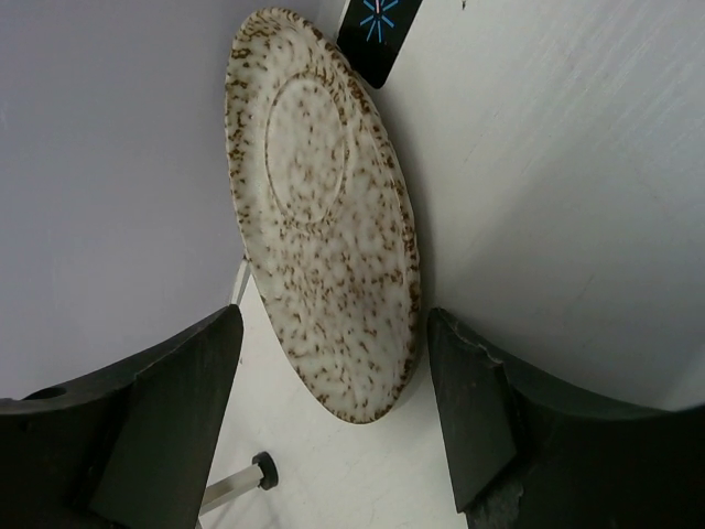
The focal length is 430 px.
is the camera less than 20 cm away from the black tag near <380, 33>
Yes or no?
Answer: yes
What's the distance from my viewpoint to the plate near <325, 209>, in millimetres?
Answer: 179
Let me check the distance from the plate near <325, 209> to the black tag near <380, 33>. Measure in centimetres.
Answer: 6.8
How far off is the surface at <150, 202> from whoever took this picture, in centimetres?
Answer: 25.0
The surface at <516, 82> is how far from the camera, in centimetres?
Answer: 11.4
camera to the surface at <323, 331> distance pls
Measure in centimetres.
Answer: 19.7
